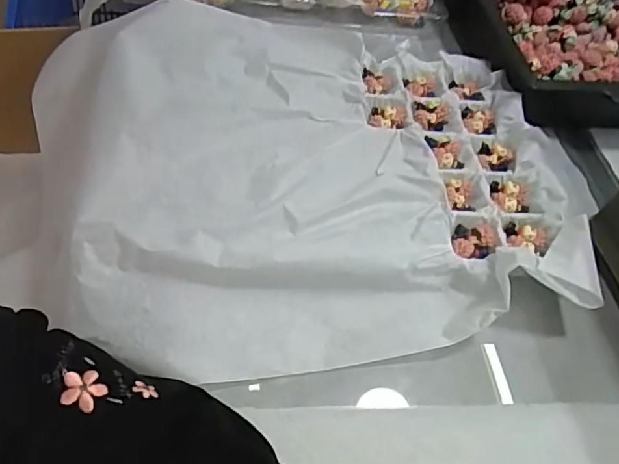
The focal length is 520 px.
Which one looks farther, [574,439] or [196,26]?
[196,26]

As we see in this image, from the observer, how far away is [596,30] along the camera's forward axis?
27.34 inches

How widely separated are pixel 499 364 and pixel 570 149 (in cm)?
29.2

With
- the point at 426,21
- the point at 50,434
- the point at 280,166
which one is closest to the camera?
the point at 50,434

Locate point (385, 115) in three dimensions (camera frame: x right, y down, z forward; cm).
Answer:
(6.9, -11.2, 51.9)

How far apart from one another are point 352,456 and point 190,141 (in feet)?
0.89

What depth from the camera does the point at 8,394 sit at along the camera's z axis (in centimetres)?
26.0

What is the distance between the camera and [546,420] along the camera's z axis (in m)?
0.39

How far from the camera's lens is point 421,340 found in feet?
1.28

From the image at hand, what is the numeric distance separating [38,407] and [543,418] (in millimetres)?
330

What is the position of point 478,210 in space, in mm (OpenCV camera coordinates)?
(138, -17, 466)

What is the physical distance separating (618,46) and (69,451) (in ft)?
2.40

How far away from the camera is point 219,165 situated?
1.397 feet

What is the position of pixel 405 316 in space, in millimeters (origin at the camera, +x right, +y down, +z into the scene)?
(68, 63, 402)

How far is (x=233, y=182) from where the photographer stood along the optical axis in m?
0.42

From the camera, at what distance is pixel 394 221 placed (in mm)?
434

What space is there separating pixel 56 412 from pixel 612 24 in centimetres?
75.3

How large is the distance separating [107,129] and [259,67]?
16.0cm

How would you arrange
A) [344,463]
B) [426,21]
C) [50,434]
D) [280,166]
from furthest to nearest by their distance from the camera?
[426,21] > [280,166] > [344,463] > [50,434]

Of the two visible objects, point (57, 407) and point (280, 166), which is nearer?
point (57, 407)

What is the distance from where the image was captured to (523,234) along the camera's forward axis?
0.46 metres

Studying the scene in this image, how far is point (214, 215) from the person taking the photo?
15.57 inches
